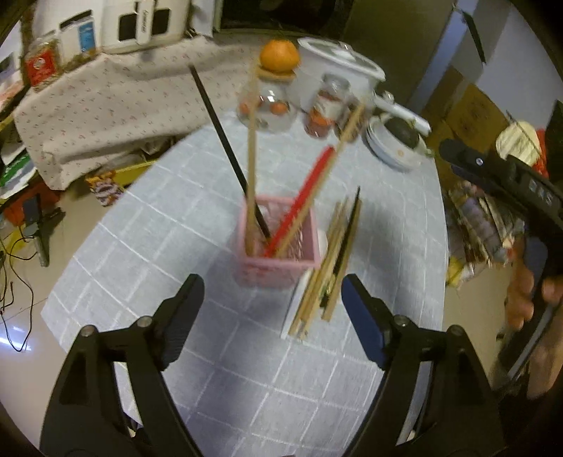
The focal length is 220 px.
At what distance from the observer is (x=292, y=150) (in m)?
0.419

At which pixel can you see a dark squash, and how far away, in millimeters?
(401, 137), 404 millimeters

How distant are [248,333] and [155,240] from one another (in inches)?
6.94

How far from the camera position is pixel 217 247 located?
0.939 ft

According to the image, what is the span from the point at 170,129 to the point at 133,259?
412 millimetres

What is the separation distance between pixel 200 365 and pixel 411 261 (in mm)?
380

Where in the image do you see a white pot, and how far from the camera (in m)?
[338,67], 0.361 m

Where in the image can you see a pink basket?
(278, 255)

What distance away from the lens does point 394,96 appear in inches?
25.04

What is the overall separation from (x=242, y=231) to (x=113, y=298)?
206mm

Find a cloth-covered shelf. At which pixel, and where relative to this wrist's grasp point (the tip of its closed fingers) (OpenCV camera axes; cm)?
(106, 105), offset (-41.9, -32.8, 23.4)

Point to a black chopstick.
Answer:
(225, 144)

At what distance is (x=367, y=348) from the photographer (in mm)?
76

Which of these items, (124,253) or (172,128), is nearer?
(124,253)

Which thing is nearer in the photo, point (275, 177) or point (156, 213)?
point (156, 213)

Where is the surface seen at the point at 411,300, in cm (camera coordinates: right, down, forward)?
(23.9, 13.5, 29.7)

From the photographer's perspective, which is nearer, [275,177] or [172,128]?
[275,177]

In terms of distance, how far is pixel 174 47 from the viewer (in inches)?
14.38

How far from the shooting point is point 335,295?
27.9 cm

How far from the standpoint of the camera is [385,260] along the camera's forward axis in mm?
328

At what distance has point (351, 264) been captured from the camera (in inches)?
12.27

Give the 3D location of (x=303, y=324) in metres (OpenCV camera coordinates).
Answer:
(0.040, 0.133, 0.255)
